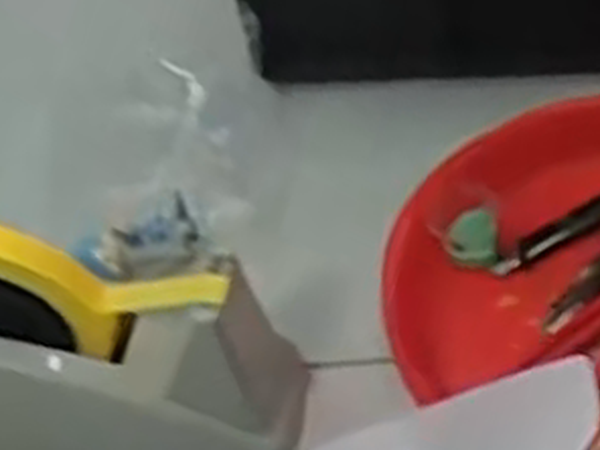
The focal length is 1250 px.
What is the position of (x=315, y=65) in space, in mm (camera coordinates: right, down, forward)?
(10, -97, 778)

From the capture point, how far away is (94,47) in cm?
77.0

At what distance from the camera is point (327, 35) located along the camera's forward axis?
763 millimetres

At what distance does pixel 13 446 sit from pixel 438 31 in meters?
0.34

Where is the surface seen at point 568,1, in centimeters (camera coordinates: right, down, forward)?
(15.9, -13.4, 73.1)

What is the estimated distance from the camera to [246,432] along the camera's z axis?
22.79 inches

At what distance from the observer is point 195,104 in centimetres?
73.9

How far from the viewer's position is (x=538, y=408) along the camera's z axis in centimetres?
40.7

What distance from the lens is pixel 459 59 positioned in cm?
77.3

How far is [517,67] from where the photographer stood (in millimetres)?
774

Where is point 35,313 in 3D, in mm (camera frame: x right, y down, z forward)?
(-111, 38, 572)

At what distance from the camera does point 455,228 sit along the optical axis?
2.111 ft

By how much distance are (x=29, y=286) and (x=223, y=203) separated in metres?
0.16

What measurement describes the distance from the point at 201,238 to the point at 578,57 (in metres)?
0.26

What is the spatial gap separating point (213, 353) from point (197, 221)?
5.40 inches

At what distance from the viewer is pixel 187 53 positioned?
756 millimetres
